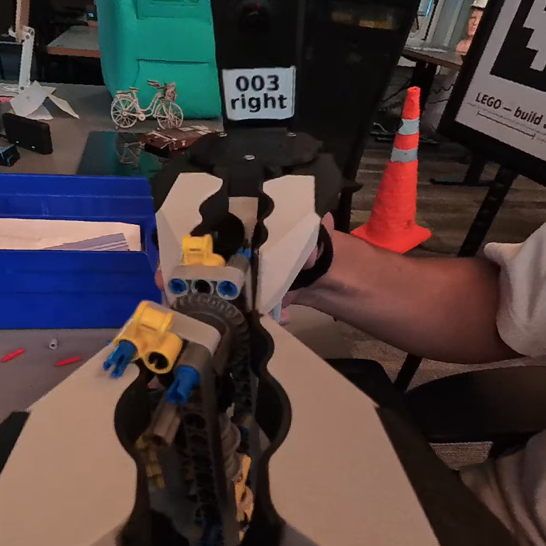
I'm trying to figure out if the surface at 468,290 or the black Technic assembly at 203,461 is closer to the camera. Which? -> The black Technic assembly at 203,461.
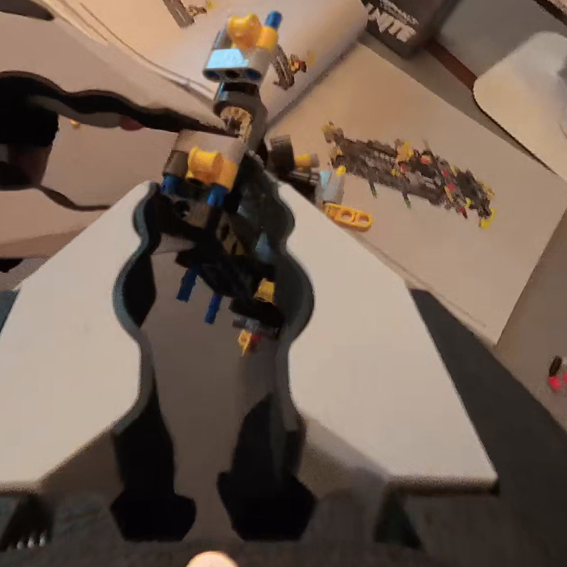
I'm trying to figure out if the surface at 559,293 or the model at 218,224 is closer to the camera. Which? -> The model at 218,224.
